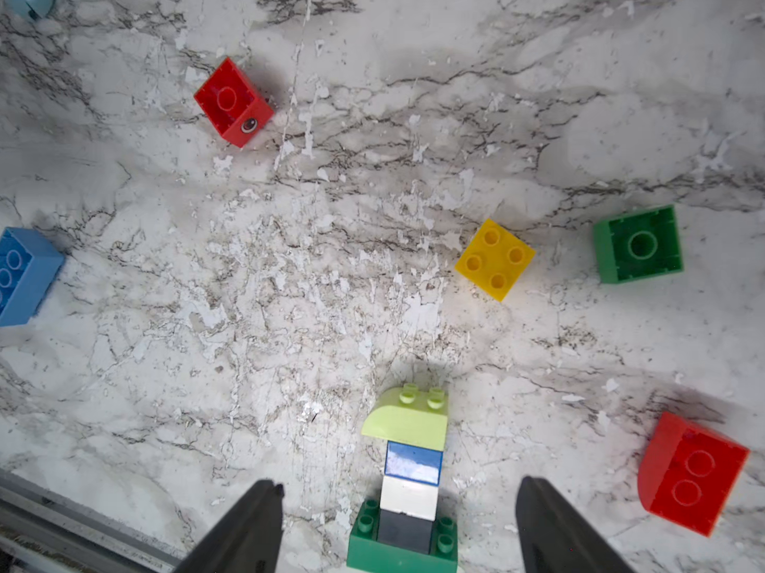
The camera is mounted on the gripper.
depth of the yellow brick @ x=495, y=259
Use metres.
0.192 metres

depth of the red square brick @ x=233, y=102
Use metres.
0.216 metres

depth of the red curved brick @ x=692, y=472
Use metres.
0.175 metres

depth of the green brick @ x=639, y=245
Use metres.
0.184 metres

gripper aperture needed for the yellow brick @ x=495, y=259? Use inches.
1.3 inches

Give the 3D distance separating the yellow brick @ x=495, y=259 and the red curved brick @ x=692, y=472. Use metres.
0.139 metres

